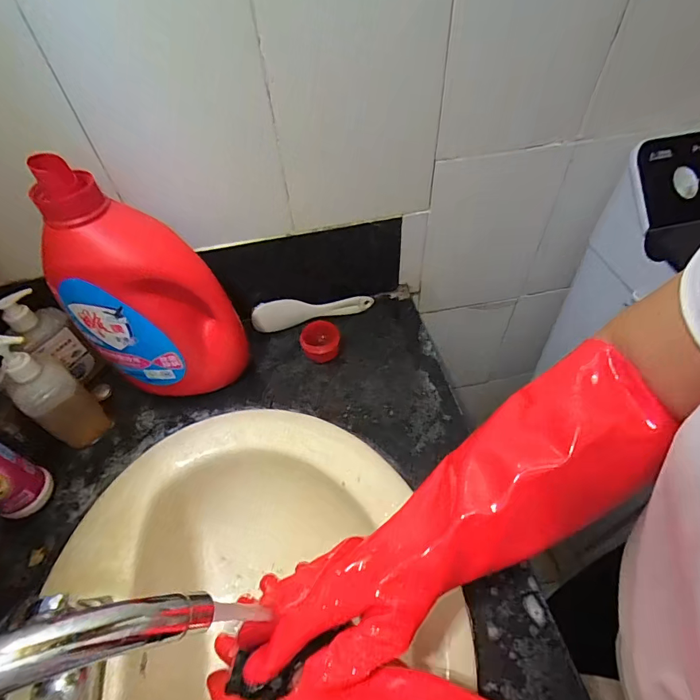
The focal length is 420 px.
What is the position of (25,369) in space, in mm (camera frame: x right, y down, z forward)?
(-381, 23, 489)

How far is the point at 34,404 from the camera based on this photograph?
50.1 centimetres

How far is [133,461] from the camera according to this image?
21.54 inches

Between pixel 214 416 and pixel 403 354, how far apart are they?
0.29 meters

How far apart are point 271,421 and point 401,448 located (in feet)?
0.57

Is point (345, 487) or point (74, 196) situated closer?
point (74, 196)

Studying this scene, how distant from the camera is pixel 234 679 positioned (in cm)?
31.5

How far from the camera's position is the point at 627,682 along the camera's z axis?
0.937 ft

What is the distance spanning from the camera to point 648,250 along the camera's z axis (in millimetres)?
564

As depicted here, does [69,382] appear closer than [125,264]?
No

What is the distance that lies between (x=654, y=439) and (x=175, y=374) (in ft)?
1.71

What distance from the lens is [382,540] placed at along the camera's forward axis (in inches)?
12.43

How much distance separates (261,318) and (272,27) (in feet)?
1.22

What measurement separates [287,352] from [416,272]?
0.27m

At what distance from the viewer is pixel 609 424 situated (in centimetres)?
28.9

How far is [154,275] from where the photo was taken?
45.2 cm

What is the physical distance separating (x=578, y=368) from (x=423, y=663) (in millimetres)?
306

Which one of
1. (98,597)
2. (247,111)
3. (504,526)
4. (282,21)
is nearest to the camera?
(504,526)

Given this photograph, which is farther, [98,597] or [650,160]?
[650,160]

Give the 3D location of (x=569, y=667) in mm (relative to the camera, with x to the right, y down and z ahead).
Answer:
(205, 297, 389)

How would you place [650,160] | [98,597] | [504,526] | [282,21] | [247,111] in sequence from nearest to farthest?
[504,526] → [282,21] → [98,597] → [247,111] → [650,160]

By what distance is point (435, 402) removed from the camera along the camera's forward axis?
1.892 feet

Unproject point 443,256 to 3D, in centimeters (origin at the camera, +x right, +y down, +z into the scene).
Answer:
(16.1, -16.1, 72.1)
